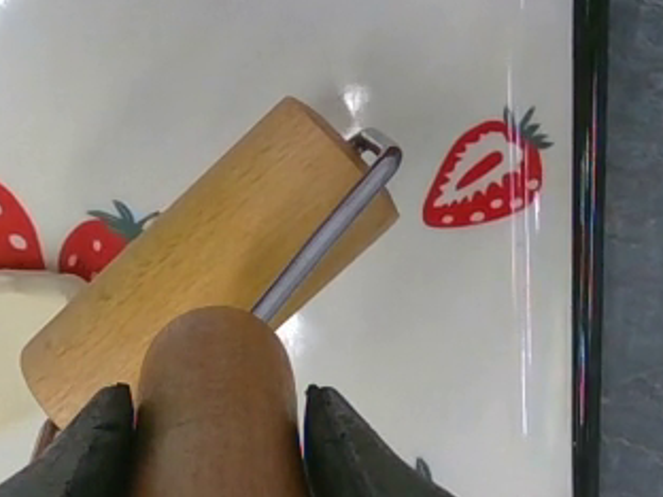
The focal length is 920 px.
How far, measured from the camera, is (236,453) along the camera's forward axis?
116mm

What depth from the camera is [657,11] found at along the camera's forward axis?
0.284 meters

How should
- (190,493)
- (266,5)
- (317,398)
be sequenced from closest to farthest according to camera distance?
(190,493)
(317,398)
(266,5)

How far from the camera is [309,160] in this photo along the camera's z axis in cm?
21.6

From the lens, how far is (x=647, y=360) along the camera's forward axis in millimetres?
320

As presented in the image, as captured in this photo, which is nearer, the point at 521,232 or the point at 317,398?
the point at 317,398

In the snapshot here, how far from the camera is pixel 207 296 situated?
210mm

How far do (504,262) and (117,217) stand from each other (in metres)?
0.124

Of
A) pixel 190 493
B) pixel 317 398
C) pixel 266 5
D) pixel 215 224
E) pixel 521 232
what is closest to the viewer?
pixel 190 493

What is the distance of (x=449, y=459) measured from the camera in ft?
1.058

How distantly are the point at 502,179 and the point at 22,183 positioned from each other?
15.0 centimetres

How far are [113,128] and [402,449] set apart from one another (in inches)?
5.77

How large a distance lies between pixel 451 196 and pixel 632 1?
7.6 centimetres

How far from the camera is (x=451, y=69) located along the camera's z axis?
11.09 inches

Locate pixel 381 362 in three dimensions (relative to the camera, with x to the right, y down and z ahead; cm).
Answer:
(1.6, 3.8, 30.9)

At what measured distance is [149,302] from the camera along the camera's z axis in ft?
0.695

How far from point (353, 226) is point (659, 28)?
12.6cm

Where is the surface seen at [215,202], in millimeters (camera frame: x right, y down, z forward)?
(-28, -11, 216)

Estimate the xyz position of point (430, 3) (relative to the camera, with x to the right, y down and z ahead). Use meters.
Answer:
(0.028, -0.071, 0.276)

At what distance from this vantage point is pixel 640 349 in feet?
1.043

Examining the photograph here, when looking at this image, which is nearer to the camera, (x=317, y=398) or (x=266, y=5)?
(x=317, y=398)

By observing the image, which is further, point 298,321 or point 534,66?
point 298,321

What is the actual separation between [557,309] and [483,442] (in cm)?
5.3
